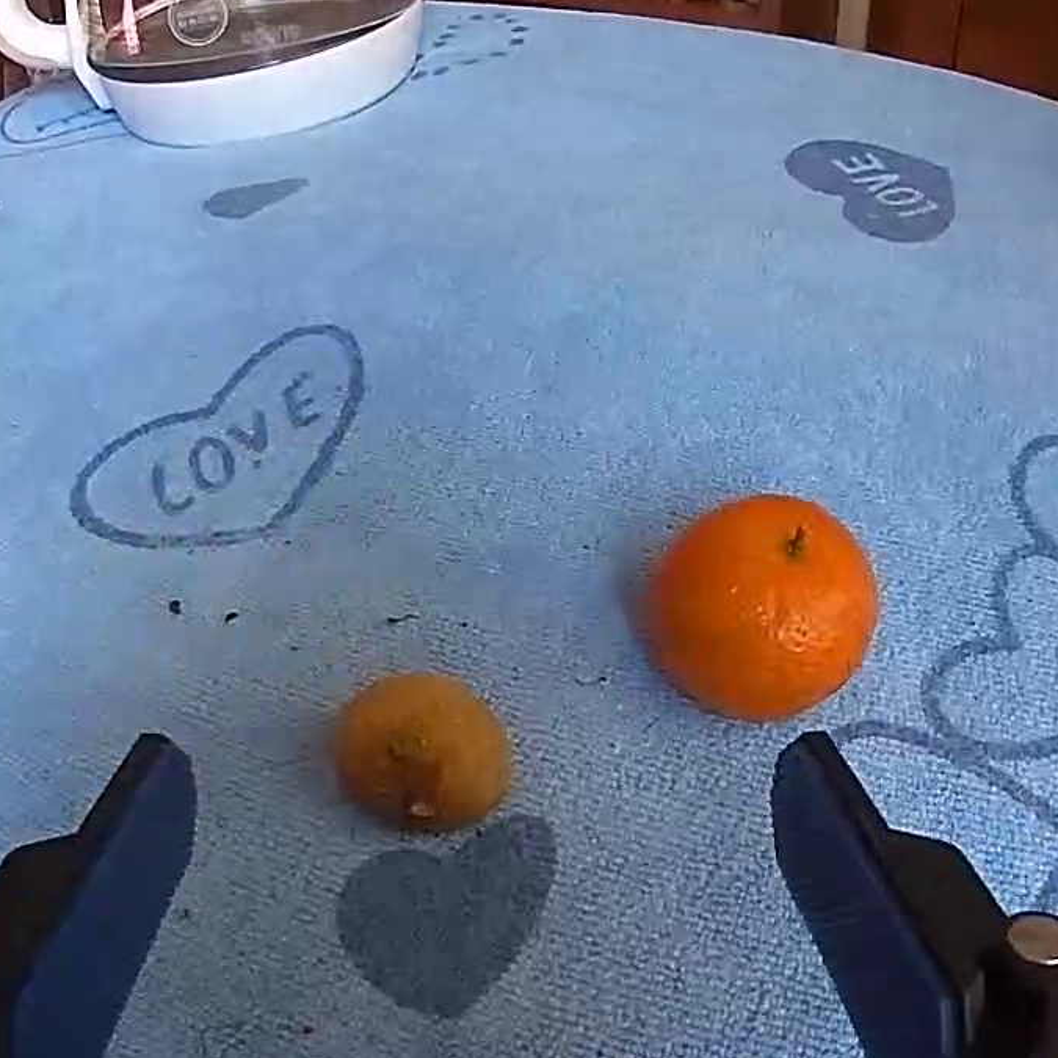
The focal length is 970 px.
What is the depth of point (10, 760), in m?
0.165
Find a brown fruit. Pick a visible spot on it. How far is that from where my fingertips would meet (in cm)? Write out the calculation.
Where the fingertips would meet: at (484, 766), depth ≈ 12.9 cm
Brown fruit: at (420, 750), depth ≈ 14.3 cm
Forward = object depth − fingertip depth = 14.3 − 12.9 = 1.4 cm
Right of the fingertips ≈ -1.0 cm
Down from the fingertips ≈ 0.1 cm
Distance = √(forward² + right² + down²) = √(1.4² + (-1.0)² + 0.1²) = 1.7 cm
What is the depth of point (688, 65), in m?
0.390
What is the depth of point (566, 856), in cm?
14.9
